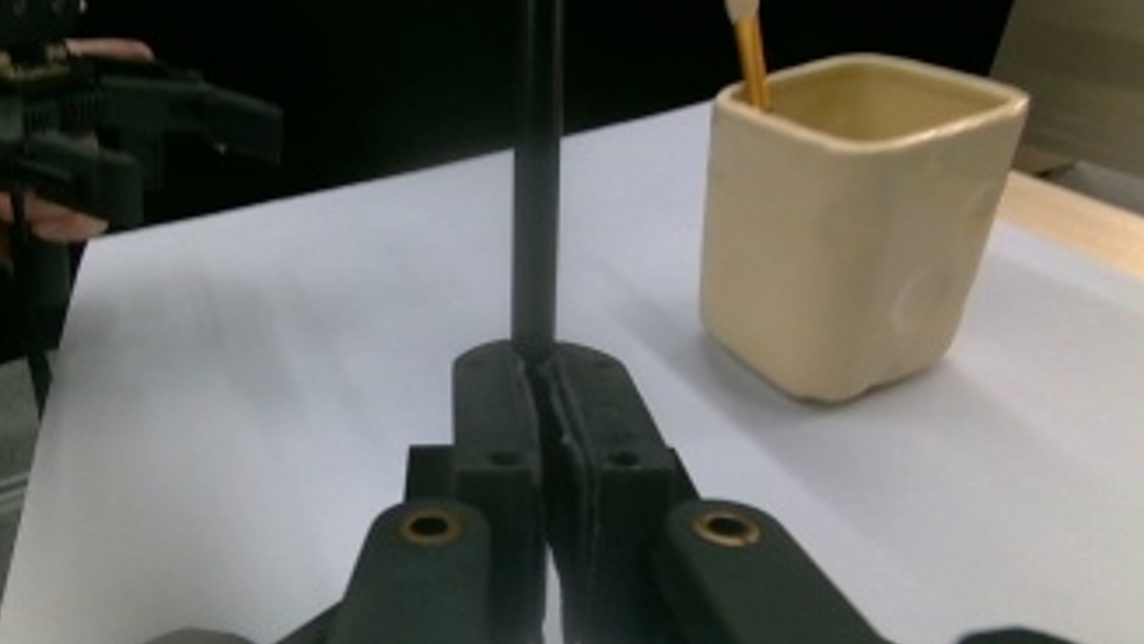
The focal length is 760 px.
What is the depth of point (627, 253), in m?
0.421
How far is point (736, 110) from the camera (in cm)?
27.4
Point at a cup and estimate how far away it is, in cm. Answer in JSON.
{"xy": [851, 222], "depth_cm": 24.9}
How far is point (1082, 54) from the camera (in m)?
1.240
